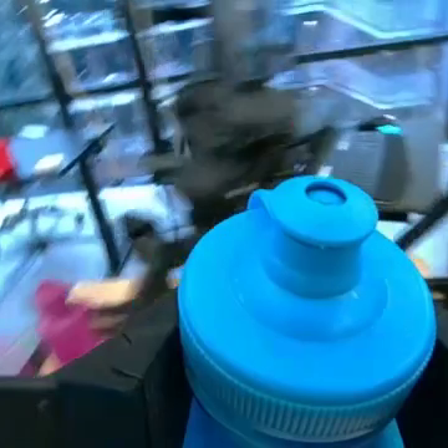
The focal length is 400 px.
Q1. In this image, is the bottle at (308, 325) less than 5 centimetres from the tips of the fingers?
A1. yep

